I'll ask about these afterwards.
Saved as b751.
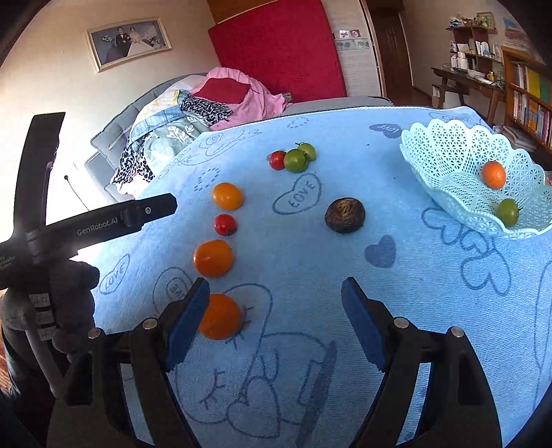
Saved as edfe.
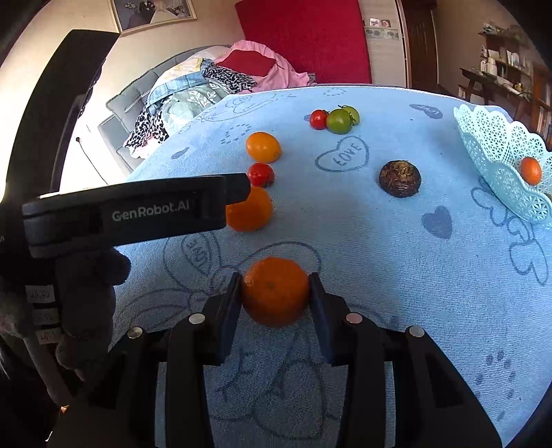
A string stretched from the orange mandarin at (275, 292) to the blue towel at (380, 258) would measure 0.081 meters.
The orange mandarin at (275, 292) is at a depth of 0.101 meters.
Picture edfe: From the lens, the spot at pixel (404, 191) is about 0.152 meters away.
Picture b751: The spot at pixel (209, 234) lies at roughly 0.257 meters from the camera.
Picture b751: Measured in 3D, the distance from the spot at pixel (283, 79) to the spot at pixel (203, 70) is 1.167 meters.
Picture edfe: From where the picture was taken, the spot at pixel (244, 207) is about 0.162 meters away.
